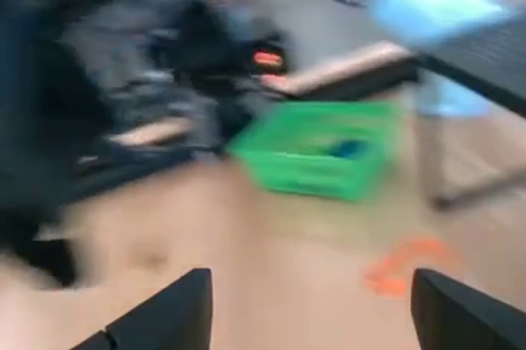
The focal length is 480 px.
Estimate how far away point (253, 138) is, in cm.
54.4
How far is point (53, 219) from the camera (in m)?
0.145
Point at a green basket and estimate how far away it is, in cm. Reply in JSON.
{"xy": [312, 130], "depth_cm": 57.7}
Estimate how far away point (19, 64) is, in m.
0.156
